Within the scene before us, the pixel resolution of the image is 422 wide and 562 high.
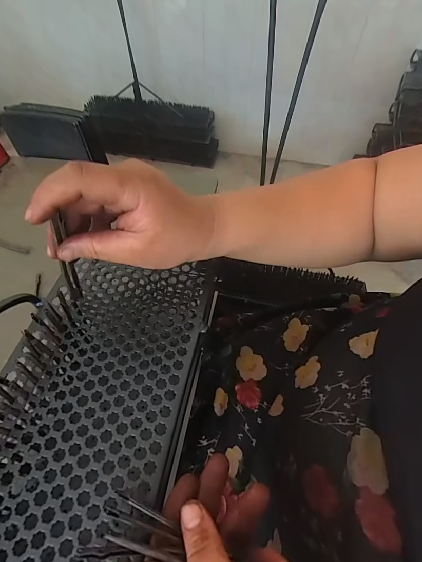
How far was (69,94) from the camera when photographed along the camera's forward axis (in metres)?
1.302

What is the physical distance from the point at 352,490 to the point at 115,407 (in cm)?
17.4

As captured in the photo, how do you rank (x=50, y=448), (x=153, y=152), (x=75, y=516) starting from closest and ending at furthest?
(x=75, y=516) → (x=50, y=448) → (x=153, y=152)

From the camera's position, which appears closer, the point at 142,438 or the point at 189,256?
the point at 142,438

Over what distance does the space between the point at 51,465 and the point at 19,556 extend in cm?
4.5

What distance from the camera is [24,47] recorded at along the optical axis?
3.821ft

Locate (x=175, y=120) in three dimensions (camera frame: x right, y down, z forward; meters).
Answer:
(-0.144, -0.661, 1.230)

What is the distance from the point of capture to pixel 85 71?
1.181 m

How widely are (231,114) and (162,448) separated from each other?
1299 millimetres

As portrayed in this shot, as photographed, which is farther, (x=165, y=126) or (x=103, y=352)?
(x=165, y=126)

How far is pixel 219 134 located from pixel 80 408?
134.0 centimetres

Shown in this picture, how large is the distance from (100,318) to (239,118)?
1.212 m

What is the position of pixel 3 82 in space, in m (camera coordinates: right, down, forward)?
(-0.899, -0.863, 1.300)

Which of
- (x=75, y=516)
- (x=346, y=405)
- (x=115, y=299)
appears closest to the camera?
(x=75, y=516)

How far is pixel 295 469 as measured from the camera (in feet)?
0.814

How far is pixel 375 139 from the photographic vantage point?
1.302 meters

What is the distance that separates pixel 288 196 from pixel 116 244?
16.6 centimetres

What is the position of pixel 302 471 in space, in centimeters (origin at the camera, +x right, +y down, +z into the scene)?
(7.4, 15.4, 24.2)

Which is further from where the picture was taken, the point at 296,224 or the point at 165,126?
the point at 165,126

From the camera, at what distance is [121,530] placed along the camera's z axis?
7.02 inches

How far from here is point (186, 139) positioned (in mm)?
1284

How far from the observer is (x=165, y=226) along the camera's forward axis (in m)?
0.211

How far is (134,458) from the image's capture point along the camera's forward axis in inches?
7.97
